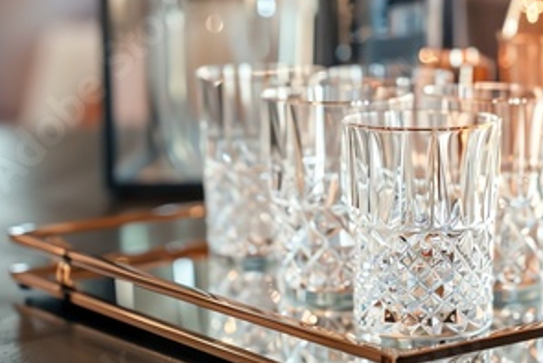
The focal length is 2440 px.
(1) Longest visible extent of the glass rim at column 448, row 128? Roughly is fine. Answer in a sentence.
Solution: End to end, the glass rim at column 448, row 128 spans about 8cm.
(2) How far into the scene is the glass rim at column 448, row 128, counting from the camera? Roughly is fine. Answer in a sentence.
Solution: Relative to the camera, the glass rim at column 448, row 128 sits at a depth of 125cm.
